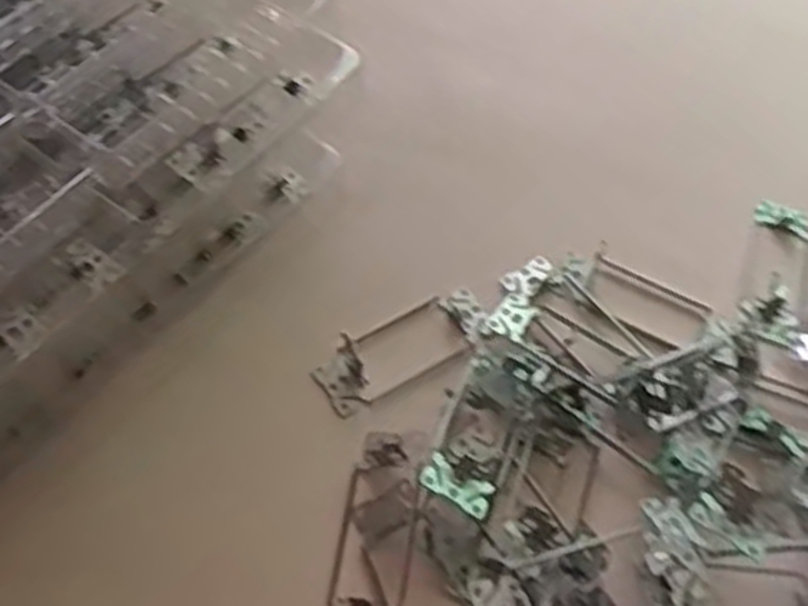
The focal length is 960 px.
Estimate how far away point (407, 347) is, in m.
0.528
